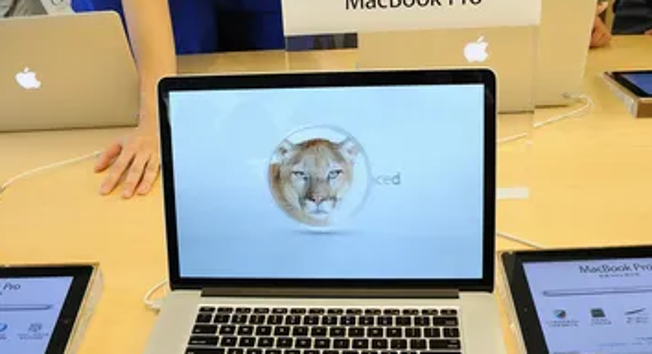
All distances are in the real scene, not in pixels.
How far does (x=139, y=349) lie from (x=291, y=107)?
346mm

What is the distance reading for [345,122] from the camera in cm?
100

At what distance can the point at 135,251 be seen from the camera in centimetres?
119

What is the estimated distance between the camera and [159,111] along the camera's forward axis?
999 mm

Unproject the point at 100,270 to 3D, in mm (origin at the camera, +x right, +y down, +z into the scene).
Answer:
(-314, 129, 1120)

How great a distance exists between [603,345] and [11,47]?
1.11m

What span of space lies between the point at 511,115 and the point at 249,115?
49cm

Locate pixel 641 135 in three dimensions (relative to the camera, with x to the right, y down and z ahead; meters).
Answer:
(0.55, -0.07, 1.48)

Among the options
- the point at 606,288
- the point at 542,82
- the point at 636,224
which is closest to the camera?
the point at 606,288

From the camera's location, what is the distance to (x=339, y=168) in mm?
999

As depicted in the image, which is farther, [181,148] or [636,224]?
[636,224]

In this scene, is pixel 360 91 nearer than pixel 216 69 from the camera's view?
Yes

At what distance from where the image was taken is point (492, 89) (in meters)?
0.98

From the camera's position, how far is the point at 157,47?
156cm

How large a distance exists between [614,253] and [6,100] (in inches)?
44.7

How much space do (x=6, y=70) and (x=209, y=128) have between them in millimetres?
690

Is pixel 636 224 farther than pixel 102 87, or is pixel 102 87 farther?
pixel 102 87

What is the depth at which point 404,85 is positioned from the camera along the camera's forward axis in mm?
990

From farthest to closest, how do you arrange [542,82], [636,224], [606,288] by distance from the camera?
1. [542,82]
2. [636,224]
3. [606,288]

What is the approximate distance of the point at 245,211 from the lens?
1.00 metres

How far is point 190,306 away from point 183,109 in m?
0.24

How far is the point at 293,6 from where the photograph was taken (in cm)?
129

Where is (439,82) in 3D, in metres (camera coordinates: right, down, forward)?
(0.13, -0.11, 0.99)
